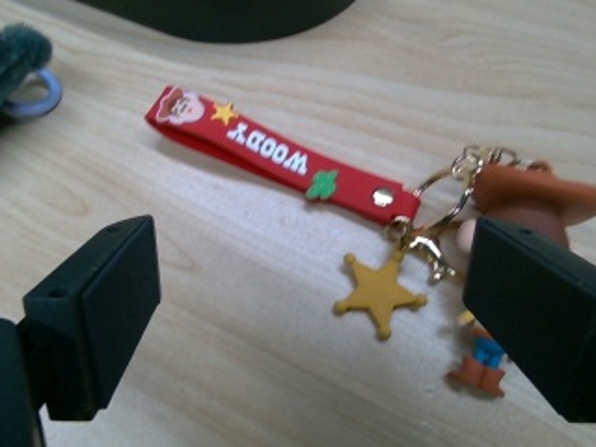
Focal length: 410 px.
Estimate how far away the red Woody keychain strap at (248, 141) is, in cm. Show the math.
Actual size ~ 10.4 cm
Opposite edges: (158, 103), (414, 213)
Apparent size = sqrt((414 - 158)**2 + (213 - 103)**2) = 279 px
Distance = focal length * actual size / apparent size = 410 * 10.4 / 279 = 15.3 cm
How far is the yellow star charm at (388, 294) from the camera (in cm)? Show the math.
Actual size ~ 2.3 cm
Opposite edges: (355, 287), (424, 302)
Apparent size = sqrt((424 - 355)**2 + (302 - 287)**2) = 71 px
Distance = focal length * actual size / apparent size = 410 * 2.3 / 71 = 13.3 cm
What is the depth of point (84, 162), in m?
0.16
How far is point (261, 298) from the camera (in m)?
0.14
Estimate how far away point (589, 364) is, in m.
0.07
